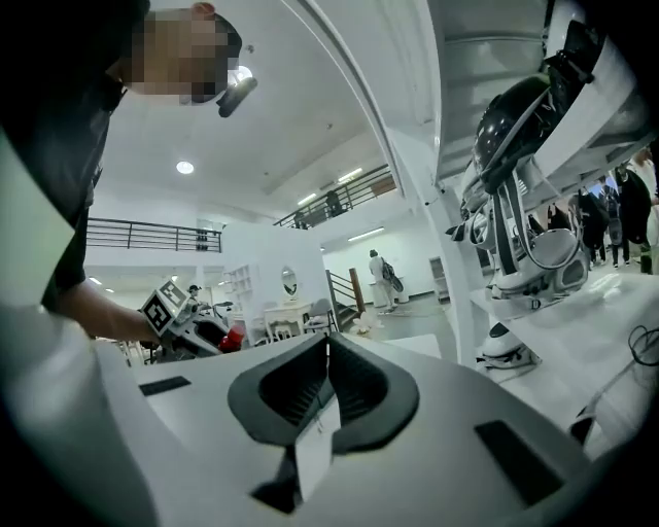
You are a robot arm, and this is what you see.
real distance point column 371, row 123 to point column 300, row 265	2.59 meters
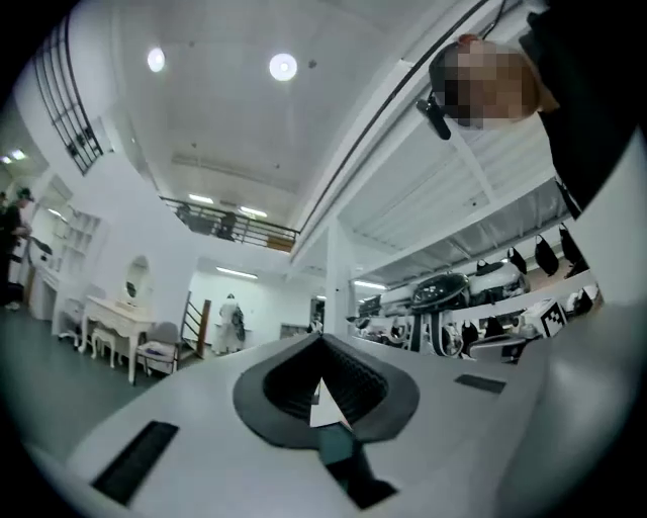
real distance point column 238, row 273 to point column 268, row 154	4.06 meters
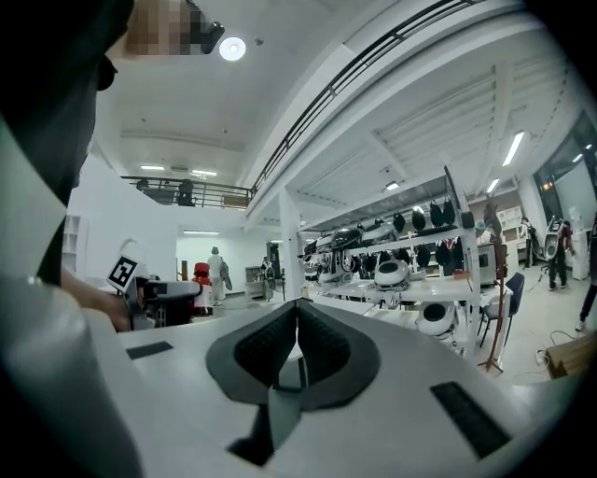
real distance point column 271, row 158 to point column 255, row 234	3.34 meters
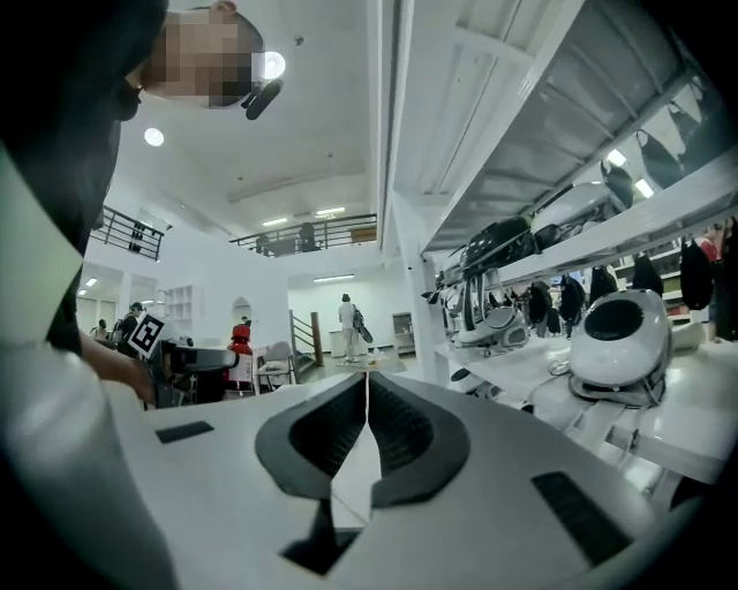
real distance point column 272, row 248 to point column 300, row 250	0.92 meters
